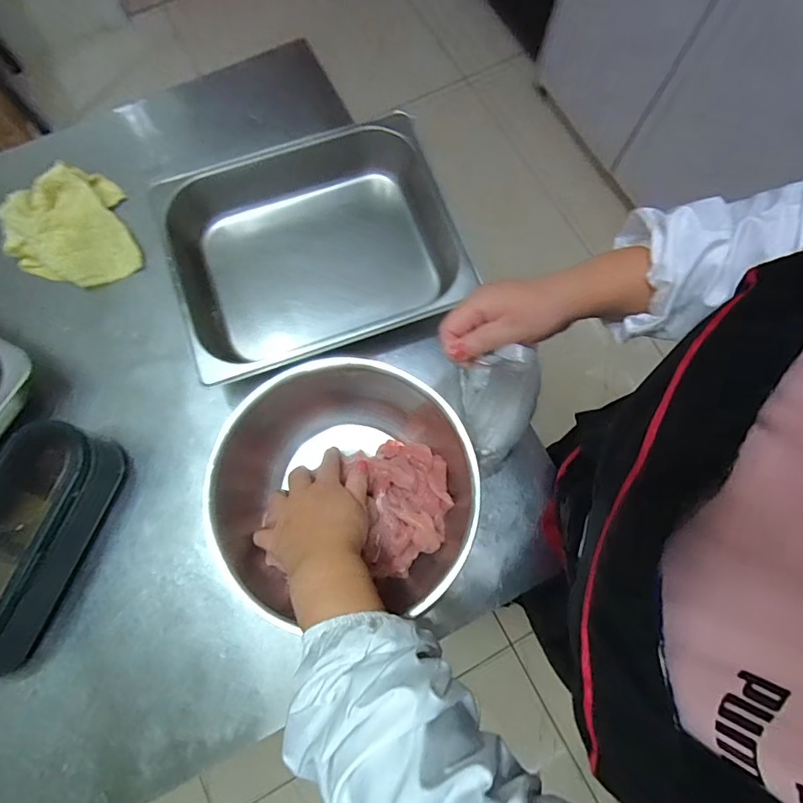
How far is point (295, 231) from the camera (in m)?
0.54
